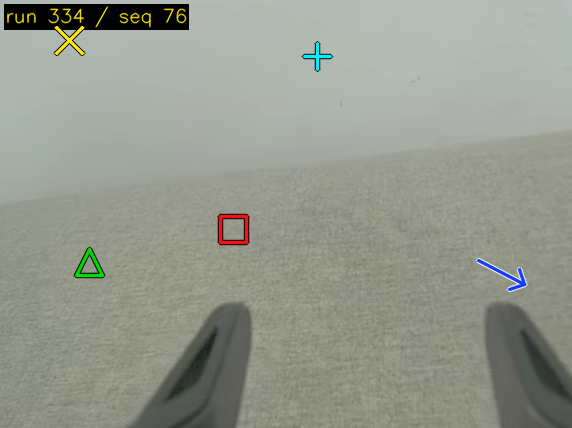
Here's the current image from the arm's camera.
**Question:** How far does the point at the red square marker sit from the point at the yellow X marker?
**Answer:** 0.309 m

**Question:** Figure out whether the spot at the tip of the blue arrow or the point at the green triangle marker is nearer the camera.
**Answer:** the spot at the tip of the blue arrow

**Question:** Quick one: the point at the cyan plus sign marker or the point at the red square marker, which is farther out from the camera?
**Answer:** the point at the cyan plus sign marker

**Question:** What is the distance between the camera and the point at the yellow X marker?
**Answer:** 0.566 m

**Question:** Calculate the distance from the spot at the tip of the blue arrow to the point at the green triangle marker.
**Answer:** 0.244 m

